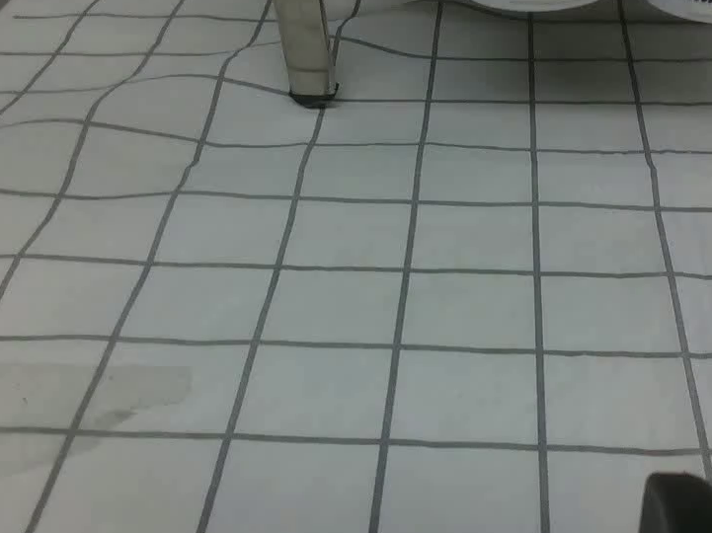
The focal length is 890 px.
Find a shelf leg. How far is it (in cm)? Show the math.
Pixel: (304, 36)
Endpoints: (280, 34), (327, 26)
Apparent size = √((327 − 280)² + (34 − 26)²) = 48 px
True size ≈ 2.1 cm
Distance from the camera = focal length × true size ÷ apparent size = 890 × 2.1 ÷ 48 = 38.9 cm
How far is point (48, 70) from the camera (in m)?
0.44
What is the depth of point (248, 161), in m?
0.38
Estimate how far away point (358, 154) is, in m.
0.38
